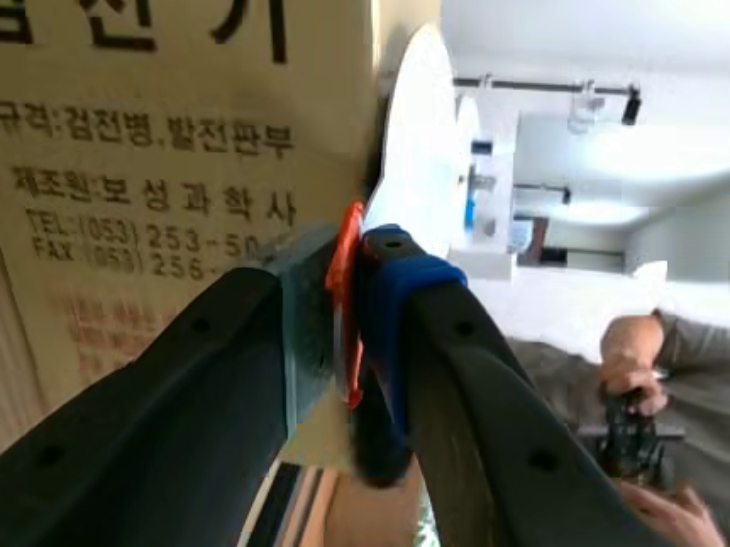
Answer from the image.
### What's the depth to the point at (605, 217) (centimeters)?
269.1 cm

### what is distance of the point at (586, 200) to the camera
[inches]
107.6 in

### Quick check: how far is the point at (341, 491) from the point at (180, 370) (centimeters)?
58.9 cm

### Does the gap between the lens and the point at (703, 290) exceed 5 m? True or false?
false

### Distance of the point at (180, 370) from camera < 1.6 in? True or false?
false

